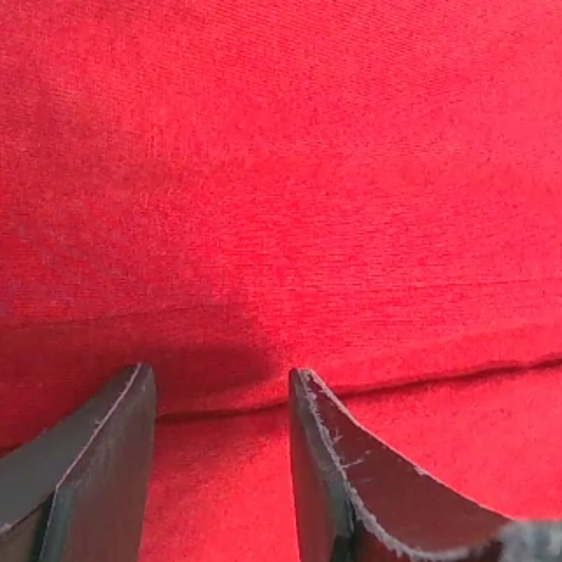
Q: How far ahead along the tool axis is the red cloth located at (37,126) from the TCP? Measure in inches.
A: 1 inch.
